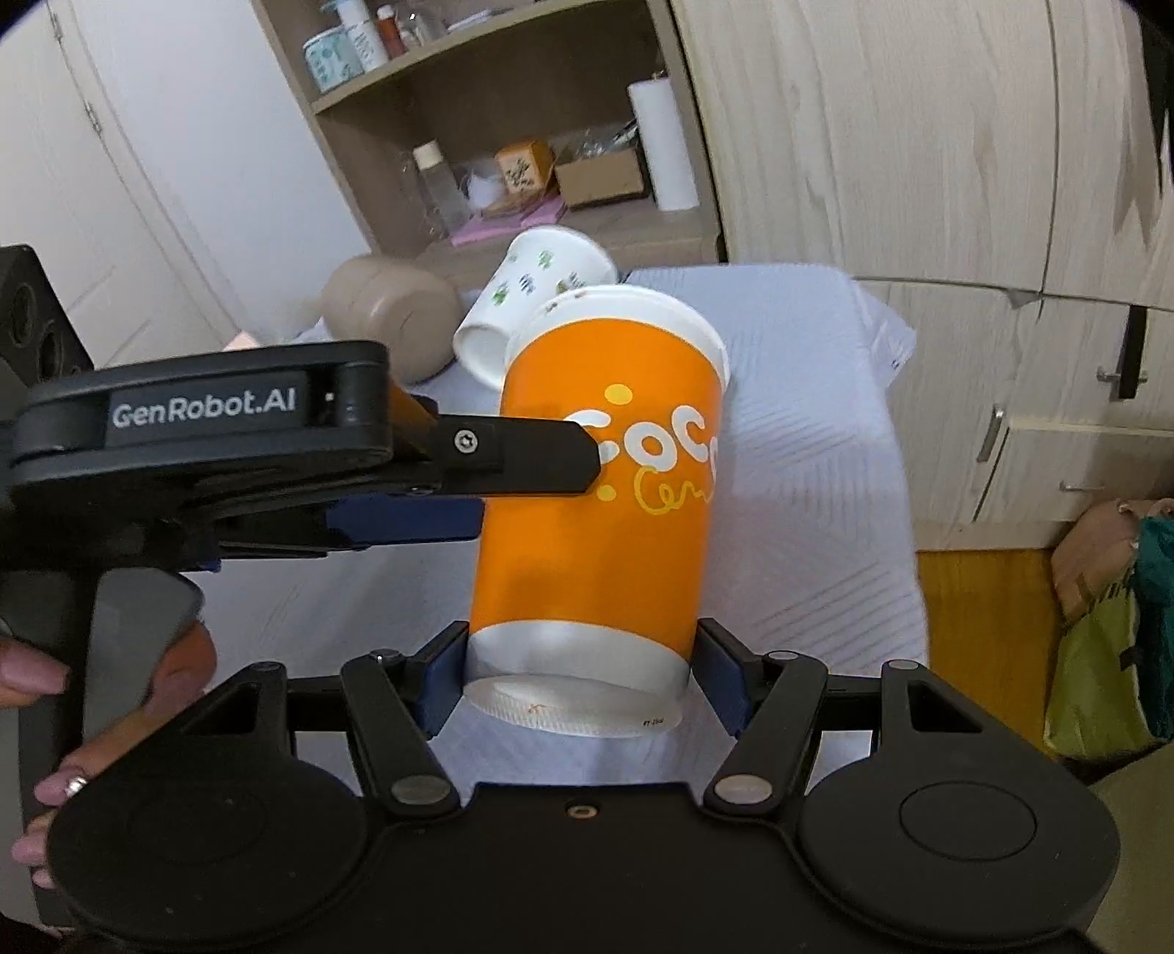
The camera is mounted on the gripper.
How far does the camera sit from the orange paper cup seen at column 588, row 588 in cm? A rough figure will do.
About 12 cm.
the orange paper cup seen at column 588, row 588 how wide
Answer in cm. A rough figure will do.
About 5 cm.
